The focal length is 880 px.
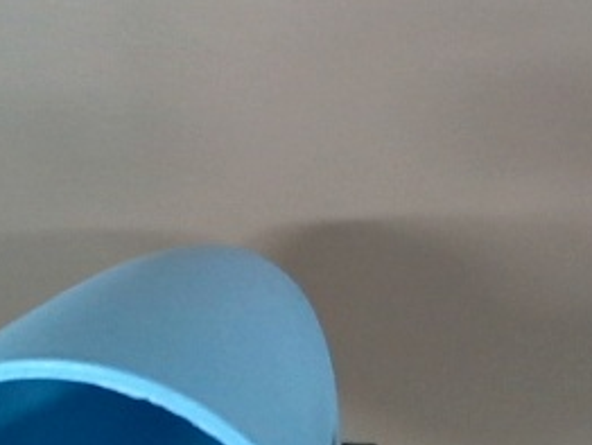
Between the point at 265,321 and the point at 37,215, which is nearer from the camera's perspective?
the point at 265,321

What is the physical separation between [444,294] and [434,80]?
0.210 feet

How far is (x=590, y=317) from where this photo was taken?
254mm

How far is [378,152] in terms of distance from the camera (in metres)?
0.249

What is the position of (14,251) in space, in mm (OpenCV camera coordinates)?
(-84, 9, 274)

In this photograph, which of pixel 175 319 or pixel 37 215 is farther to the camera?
pixel 37 215

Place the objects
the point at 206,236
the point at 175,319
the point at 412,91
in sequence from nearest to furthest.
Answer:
the point at 175,319
the point at 412,91
the point at 206,236

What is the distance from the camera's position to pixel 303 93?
247 mm

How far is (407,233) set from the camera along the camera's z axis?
25.5cm

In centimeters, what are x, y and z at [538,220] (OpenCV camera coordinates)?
(7.0, -0.1, 24.8)

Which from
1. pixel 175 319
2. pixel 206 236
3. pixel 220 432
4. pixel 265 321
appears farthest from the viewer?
pixel 206 236

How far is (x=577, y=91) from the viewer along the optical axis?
0.236m

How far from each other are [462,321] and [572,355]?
0.035m

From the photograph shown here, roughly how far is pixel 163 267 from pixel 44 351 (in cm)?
6.2

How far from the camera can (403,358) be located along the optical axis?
26.6 centimetres

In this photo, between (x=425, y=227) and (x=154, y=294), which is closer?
(x=154, y=294)

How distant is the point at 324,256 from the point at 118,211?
0.062 metres

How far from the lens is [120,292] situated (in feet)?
0.507

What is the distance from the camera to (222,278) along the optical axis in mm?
182

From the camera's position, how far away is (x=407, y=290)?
26.0 cm

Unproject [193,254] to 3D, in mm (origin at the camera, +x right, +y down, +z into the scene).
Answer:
(-24, 7, 214)

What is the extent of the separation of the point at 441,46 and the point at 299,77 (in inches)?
1.61
